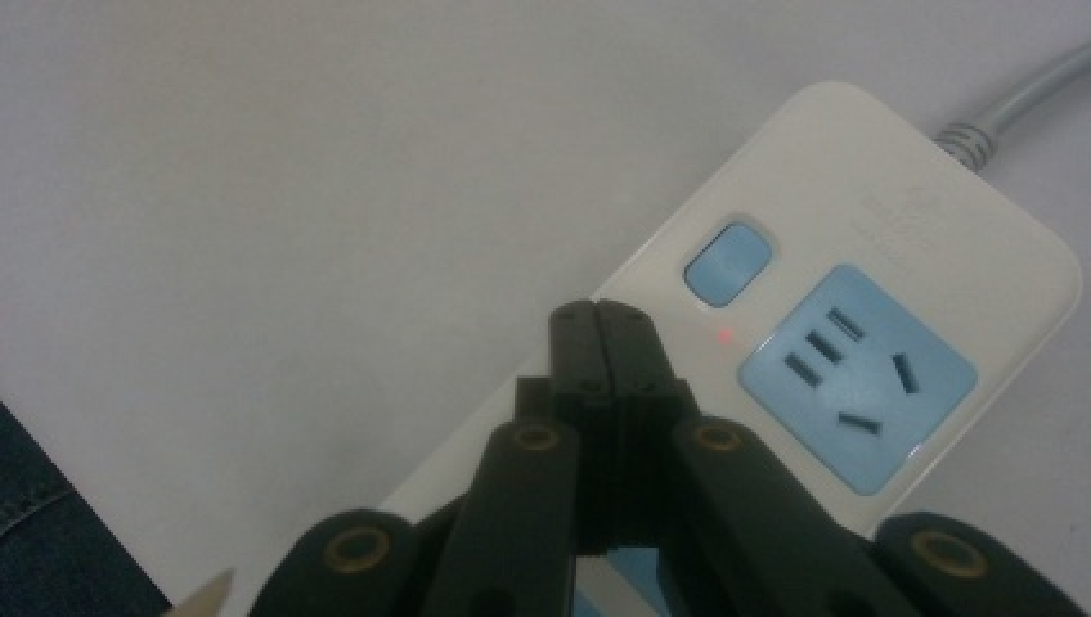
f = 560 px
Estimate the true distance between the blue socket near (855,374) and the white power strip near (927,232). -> 3.4 centimetres
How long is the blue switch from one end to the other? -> 1.9 centimetres
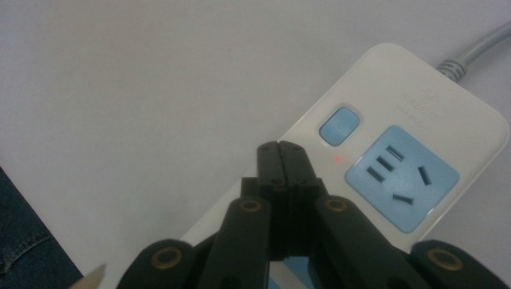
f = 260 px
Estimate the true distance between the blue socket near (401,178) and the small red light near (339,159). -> 2.6 centimetres
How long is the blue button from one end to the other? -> 1.9 centimetres
